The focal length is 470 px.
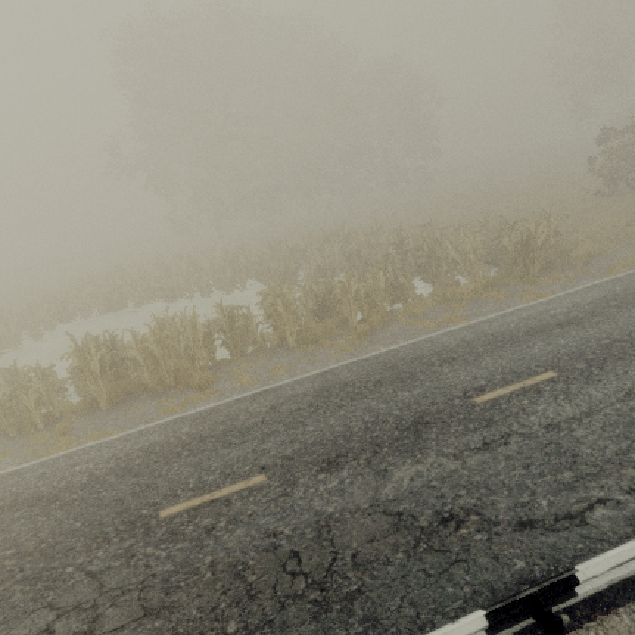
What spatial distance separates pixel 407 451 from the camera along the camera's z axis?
25.1ft

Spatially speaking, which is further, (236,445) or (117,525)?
(236,445)

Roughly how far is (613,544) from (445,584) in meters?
1.98

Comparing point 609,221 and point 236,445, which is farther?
point 609,221

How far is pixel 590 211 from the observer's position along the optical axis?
75.8 feet

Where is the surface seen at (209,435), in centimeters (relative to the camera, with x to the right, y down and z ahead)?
(-220, 240, 917)

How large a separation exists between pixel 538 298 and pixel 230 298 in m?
14.4

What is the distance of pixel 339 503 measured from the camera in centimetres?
668

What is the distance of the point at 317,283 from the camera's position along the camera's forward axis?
678 inches

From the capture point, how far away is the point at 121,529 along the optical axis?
668 cm

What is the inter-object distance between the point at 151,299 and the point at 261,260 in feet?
22.6

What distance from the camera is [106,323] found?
24300mm

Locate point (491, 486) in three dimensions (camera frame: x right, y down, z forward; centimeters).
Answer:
(237, 237, 666)

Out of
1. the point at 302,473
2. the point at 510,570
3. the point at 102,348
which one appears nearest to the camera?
the point at 510,570

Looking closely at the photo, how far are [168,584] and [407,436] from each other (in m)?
4.42

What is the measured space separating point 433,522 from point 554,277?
11.9 metres

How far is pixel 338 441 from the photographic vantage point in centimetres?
823

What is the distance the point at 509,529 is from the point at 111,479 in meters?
6.54

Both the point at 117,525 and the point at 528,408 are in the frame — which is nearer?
the point at 117,525

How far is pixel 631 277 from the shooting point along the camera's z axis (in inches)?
560

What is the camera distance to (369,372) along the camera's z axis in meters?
10.9

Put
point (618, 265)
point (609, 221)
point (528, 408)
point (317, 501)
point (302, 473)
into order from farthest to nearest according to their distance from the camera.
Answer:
point (609, 221)
point (618, 265)
point (528, 408)
point (302, 473)
point (317, 501)
